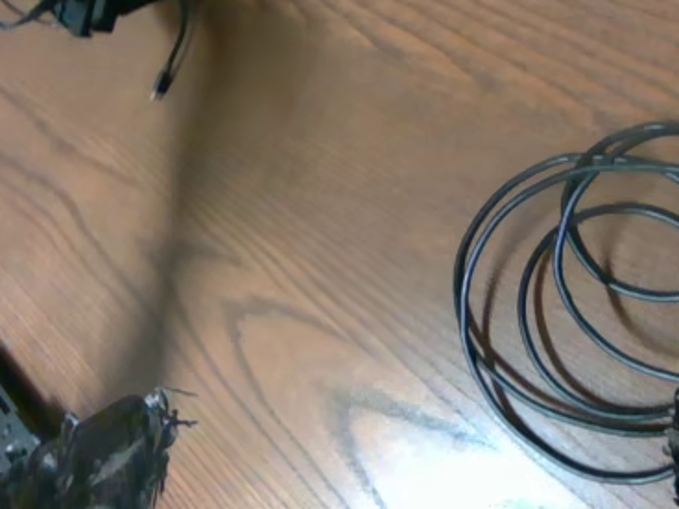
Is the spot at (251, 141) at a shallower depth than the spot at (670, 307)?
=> no
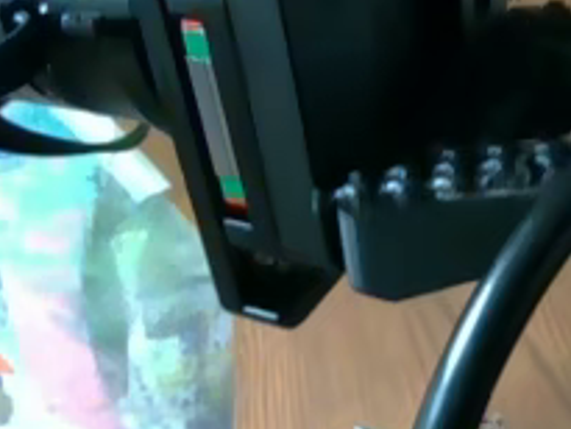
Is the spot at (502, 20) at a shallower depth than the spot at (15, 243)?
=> yes
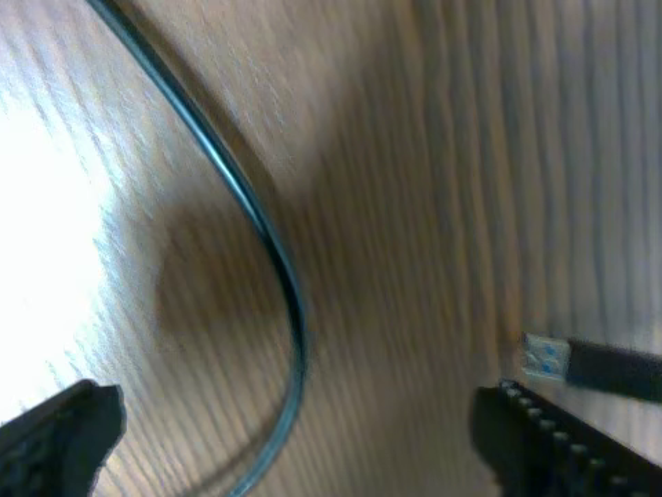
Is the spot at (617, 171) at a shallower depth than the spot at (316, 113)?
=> no
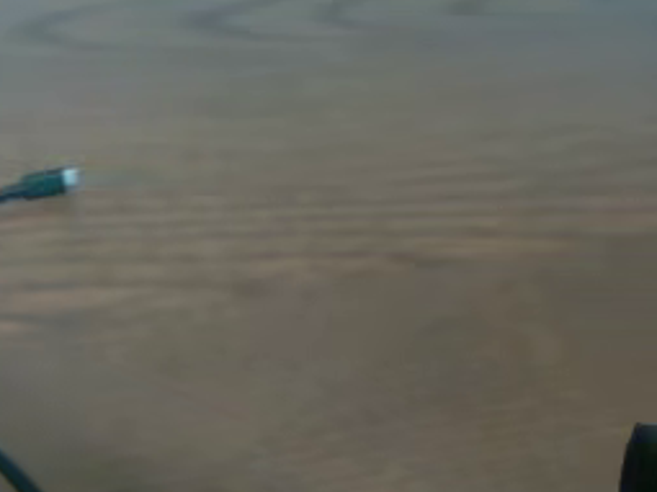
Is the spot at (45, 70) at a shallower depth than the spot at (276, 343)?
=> no
